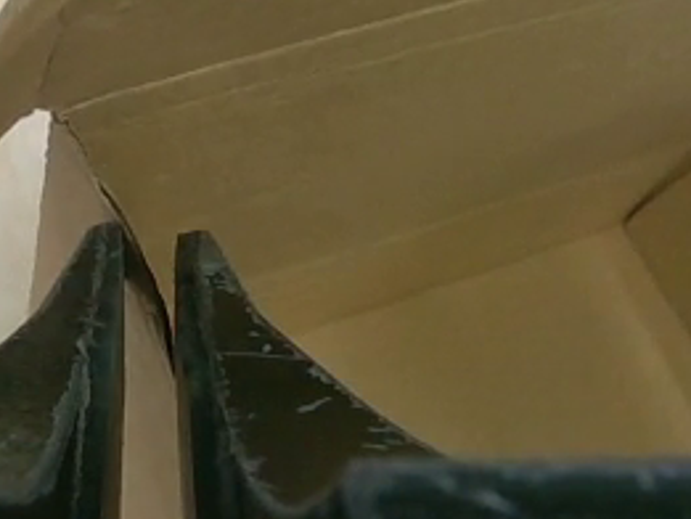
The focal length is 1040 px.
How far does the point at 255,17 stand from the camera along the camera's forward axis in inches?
6.63

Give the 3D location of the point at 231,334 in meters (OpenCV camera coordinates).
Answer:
(-0.012, 0.007, 0.106)

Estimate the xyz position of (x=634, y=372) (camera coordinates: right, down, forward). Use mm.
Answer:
(105, 40, 417)

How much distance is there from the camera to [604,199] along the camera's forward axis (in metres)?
0.385

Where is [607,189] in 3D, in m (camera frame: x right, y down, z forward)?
(0.088, -0.025, 0.373)

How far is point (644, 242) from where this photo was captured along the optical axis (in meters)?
0.421

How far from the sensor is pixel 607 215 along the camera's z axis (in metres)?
0.405

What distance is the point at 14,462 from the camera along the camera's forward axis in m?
0.072

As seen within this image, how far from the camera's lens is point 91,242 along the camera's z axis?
137mm

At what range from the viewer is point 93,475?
0.267 ft

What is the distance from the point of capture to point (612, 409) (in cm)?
41.1

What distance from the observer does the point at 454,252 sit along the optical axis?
0.368 metres
